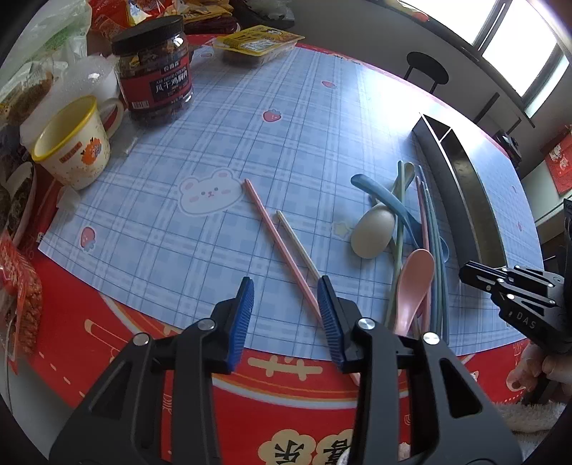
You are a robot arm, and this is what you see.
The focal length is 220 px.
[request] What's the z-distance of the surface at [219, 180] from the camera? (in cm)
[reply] The depth is 21.9 centimetres.
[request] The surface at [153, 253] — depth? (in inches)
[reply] Its depth is about 7.0 inches.
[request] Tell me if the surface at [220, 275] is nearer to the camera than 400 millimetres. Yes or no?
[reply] Yes
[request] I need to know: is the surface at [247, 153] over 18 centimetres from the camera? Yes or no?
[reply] Yes
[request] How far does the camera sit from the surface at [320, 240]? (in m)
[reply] That's 0.210 metres.
